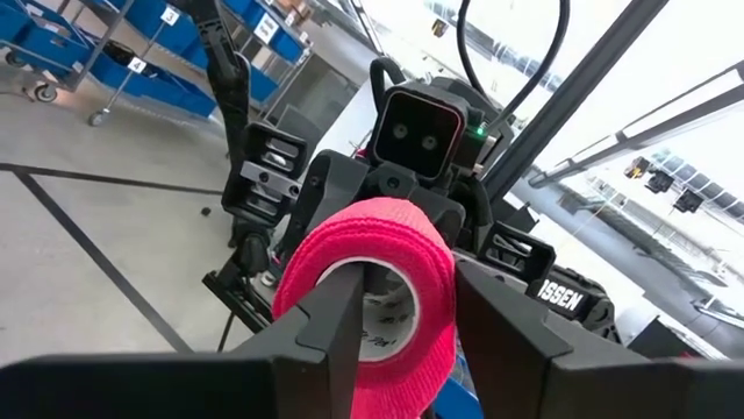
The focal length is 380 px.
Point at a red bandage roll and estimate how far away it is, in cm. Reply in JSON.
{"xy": [380, 233], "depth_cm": 9.4}
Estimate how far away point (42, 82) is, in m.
2.574
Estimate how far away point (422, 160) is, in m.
0.219
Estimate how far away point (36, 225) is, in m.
1.664
